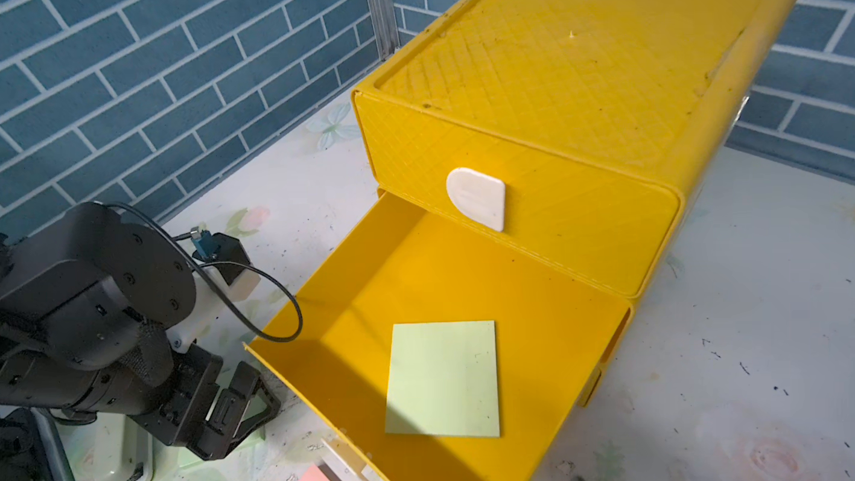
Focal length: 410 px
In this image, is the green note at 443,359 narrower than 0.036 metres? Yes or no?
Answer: no
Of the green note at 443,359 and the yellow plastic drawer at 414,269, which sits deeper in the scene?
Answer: the yellow plastic drawer
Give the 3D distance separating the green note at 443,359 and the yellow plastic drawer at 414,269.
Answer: 80 millimetres
